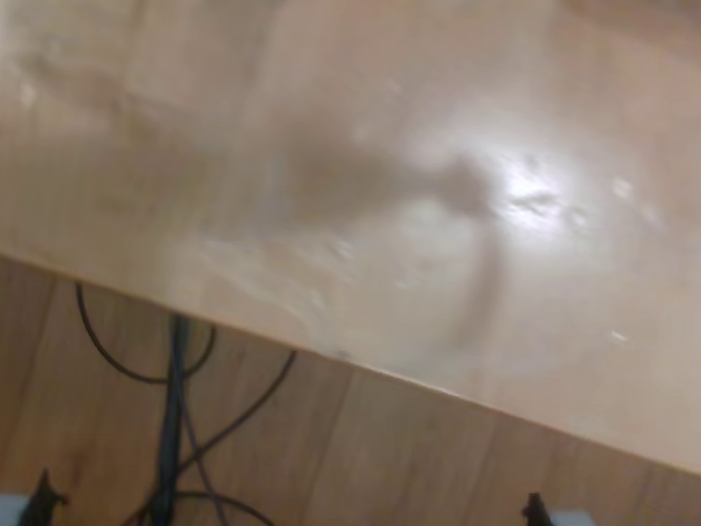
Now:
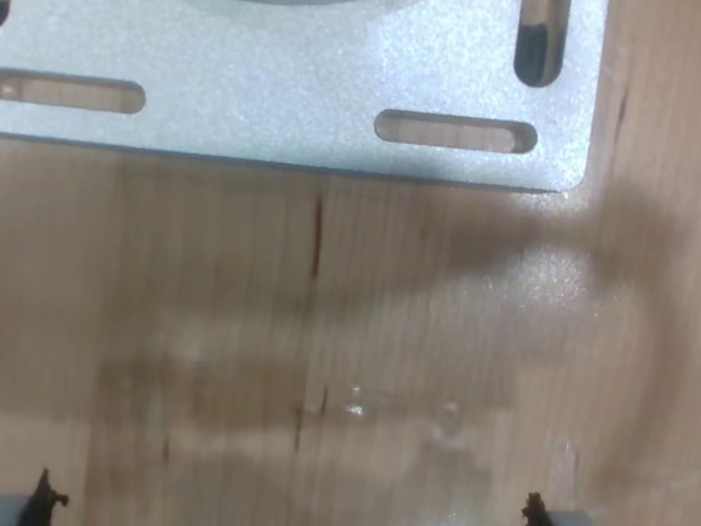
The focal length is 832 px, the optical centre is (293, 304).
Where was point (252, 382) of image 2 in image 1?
[103, 99]
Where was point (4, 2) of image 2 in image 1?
out of view
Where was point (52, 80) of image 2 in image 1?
out of view
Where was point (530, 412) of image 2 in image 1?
[269, 149]
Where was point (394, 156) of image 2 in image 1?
out of view
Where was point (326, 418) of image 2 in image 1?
[146, 131]
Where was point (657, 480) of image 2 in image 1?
[339, 205]
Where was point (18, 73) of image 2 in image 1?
out of view
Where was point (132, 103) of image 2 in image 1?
out of view
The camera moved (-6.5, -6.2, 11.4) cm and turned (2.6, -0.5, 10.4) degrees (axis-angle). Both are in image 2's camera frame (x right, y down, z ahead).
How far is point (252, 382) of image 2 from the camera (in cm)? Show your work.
In image 1: (103, 99)
Lens distortion: small
Without the rotation = (103, 99) rotated by (-2.6, 0.5, -10.4) degrees = (82, 175)
Disparity in y = 175 - 382 = -207 px
Pixels from centre = 175 - 304 = -129 px
Depth = (focal length × move down - pixels from centre × move ahead) / disparity = (832 × (-6.2) - (-129) × 11.4) / (-207) = (-5158.4 - (-1470.6)) / (-207) = -3687.8 / (-207) = 17.8 cm
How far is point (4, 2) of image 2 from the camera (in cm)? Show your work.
In image 1: out of view, so can't triangulate
Depth by eye ≈ 17.3 cm
